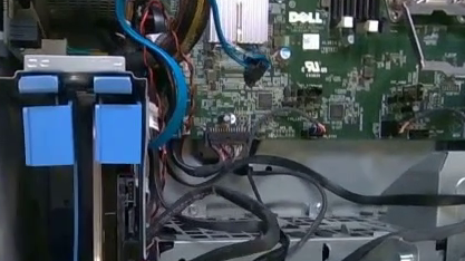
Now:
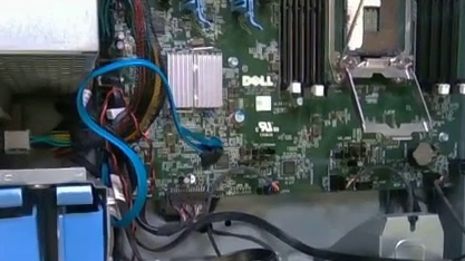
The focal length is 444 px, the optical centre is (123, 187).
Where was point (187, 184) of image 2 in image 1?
[227, 124]
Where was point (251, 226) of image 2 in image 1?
[293, 174]
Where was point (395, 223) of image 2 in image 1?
[457, 158]
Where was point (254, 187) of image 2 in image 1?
[299, 131]
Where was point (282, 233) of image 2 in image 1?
[327, 181]
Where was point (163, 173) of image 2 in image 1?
[202, 111]
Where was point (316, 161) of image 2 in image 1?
[366, 105]
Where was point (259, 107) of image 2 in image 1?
[306, 46]
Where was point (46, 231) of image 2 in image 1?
[81, 131]
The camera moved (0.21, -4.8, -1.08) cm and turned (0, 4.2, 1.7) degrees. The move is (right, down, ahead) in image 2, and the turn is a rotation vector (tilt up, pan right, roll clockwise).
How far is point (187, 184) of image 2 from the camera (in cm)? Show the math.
In image 1: (227, 124)
Lens distortion: small
Corrected for the turn = (227, 124) rotated by (0, -4.2, -1.7) degrees = (191, 122)
Disparity in y = 122 - 184 = -62 px
Pixels from centre = 122 - 187 = -65 px
Depth = (focal length × move down - pixels from centre × move ahead) / disparity = (444 × (-4.8) - (-65) × (-1.08)) / (-62) = (-2131.2 - 70.2) / (-62) = -2201.4 / (-62) = 35.5 cm
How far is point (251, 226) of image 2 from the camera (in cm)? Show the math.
In image 1: (293, 174)
Lens distortion: small
Corrected for the turn = (293, 174) rotated by (0, -4.2, -1.7) degrees = (256, 170)
Disparity in y = 170 - 226 = -56 px
Pixels from centre = 170 - 187 = -17 px
Depth = (focal length × move down - pixels from centre × move ahead) / disparity = (444 × (-4.8) - (-17) × (-1.08)) / (-56) = (-2131.2 - 18.36) / (-56) = -2149.56 / (-56) = 38.4 cm
